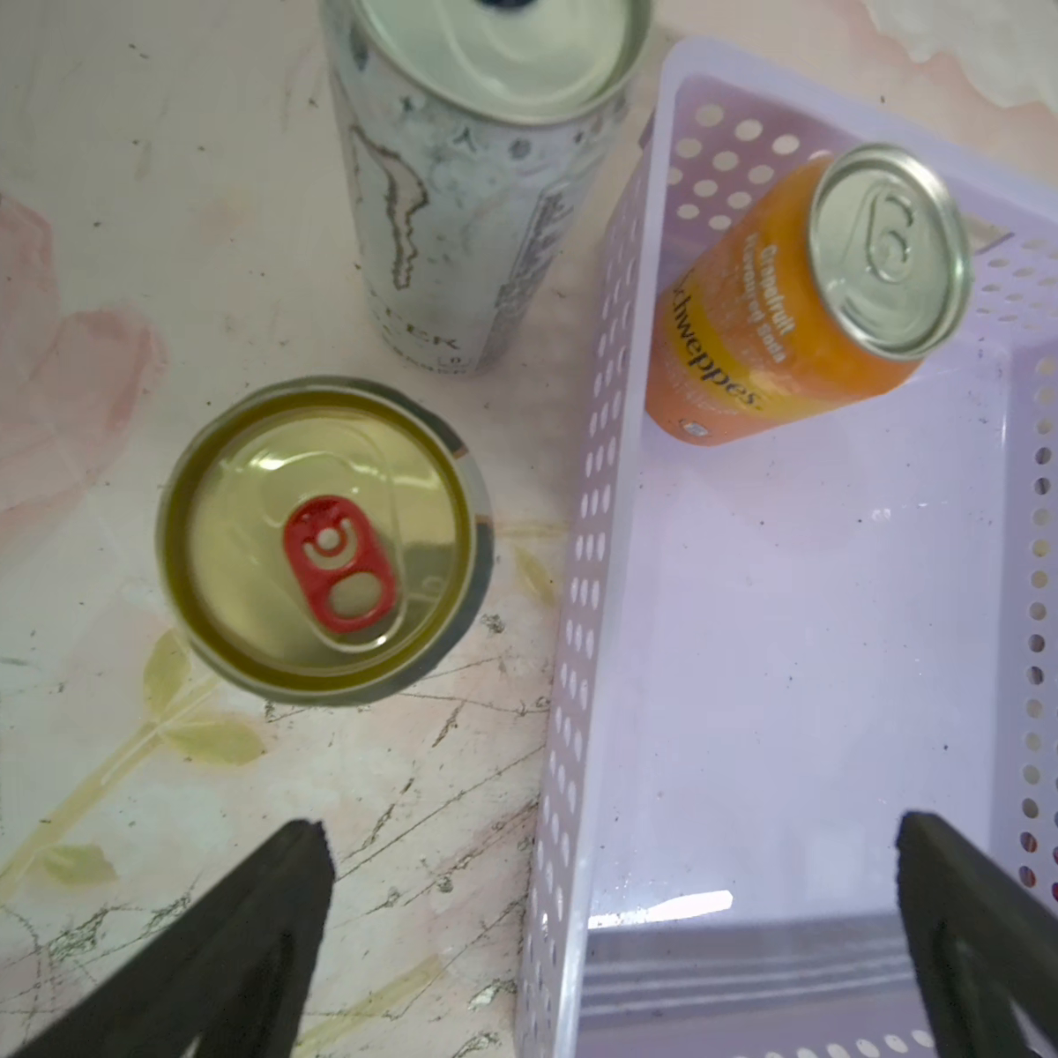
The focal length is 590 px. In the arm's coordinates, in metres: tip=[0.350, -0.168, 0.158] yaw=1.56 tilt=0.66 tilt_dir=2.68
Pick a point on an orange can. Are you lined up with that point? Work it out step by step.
Orange can: pixel (808, 314)
Where the gripper would land, going straight down: (492, 697)
Gap right in the image ≈ 0.063 m
Gap up in the image ≈ 0.105 m
Image right, in the arm's axes = (cos(yaw), sin(yaw)) = (cos(1.56), sin(1.56)) = (0.011, 1.000)
Image up, in the arm's axes = (-sin(yaw), cos(yaw)) = (-1.000, 0.011)
Move = gap right × image right + gap up × image up = 0.063 × (0.011, 1.000) + 0.105 × (-1.000, 0.011) = (-0.104, 0.064) m
Target = tip + move = (0.350, -0.168) + (-0.104, 0.064) = (0.246, -0.104) m
Distance to move = √((-0.104)² + 0.064²) = 0.122 m
Lined up (within 0.02 m)? 0.122 ≥ 0.02, so no
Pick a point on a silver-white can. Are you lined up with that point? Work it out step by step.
Silver-white can: pixel (478, 90)
Where the gripper would land, going straight down: (492, 697)
Gap right in the image ≈ -0.024 m
Gap up in the image ≈ 0.114 m
Image right, in the arm's axes = (cos(yaw), sin(yaw)) = (cos(1.56), sin(1.56)) = (0.011, 1.000)
Image up, in the arm's axes = (-sin(yaw), cos(yaw)) = (-1.000, 0.011)
Move = gap right × image right + gap up × image up = -0.024 × (0.011, 1.000) + 0.114 × (-1.000, 0.011) = (-0.114, -0.023) m
Target = tip + move = (0.350, -0.168) + (-0.114, -0.023) = (0.236, -0.191) m
Distance to move = √((-0.114)² + (-0.023)²) = 0.116 m
Lined up (within 0.02 m)? 0.116 ≥ 0.02, so no
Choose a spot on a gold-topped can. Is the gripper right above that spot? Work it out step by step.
Gold-topped can: pixel (325, 516)
Where the gripper would land, going straight down: (492, 697)
Gap right in the image ≈ -0.048 m
Gap up in the image ≈ 0.051 m
Image right, in the arm's axes = (cos(yaw), sin(yaw)) = (cos(1.56), sin(1.56)) = (0.011, 1.000)
Image up, in the arm's axes = (-sin(yaw), cos(yaw)) = (-1.000, 0.011)
Move = gap right × image right + gap up × image up = -0.048 × (0.011, 1.000) + 0.051 × (-1.000, 0.011) = (-0.052, -0.047) m
Target = tip + move = (0.350, -0.168) + (-0.052, -0.047) = (0.298, -0.215) m
Distance to move = √((-0.052)² + (-0.047)²) = 0.070 m
Lined up (within 0.02 m)? 0.070 ≥ 0.02, so no
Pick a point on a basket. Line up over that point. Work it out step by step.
Basket: pixel (878, 614)
Where the gripper would land, going straight down: (492, 697)
Gap right in the image ≈ 0.185 m
Gap up in the image ≈ 0.026 m
Image right, in the arm's axes = (cos(yaw), sin(yaw)) = (cos(1.56), sin(1.56)) = (0.011, 1.000)
Image up, in the arm's axes = (-sin(yaw), cos(yaw)) = (-1.000, 0.011)
Move = gap right × image right + gap up × image up = 0.185 × (0.011, 1.000) + 0.026 × (-1.000, 0.011) = (-0.024, 0.185) m
Target = tip + move = (0.350, -0.168) + (-0.024, 0.185) = (0.326, 0.017) m
Distance to move = √((-0.024)² + 0.185²) = 0.187 m
Lined up already (within 0.02 m)? 0.187 ≥ 0.02, so no
